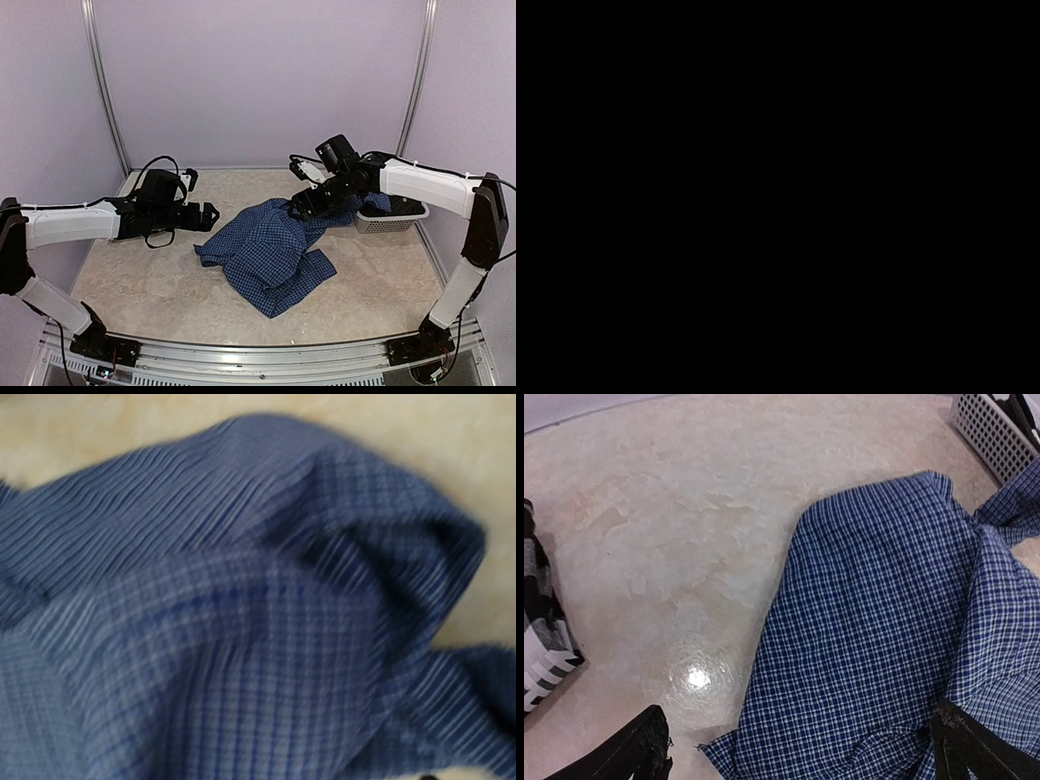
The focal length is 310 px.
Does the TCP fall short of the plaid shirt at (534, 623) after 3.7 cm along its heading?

Yes

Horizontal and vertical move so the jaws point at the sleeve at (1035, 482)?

30 cm right; 6 cm up

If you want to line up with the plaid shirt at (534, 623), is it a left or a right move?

Left

